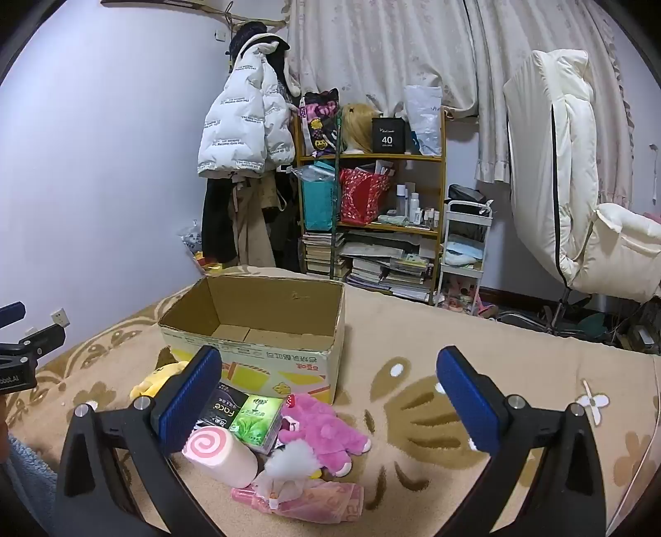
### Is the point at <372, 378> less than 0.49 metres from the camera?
Yep

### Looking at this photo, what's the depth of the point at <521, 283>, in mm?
Around 1115 millimetres.

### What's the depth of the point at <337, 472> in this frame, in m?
I'd estimate 0.205 metres.

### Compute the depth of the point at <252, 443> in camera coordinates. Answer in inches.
8.9 inches or so.

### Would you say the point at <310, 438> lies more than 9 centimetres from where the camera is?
Yep

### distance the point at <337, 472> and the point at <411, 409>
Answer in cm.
Around 13.5 centimetres, point to point.

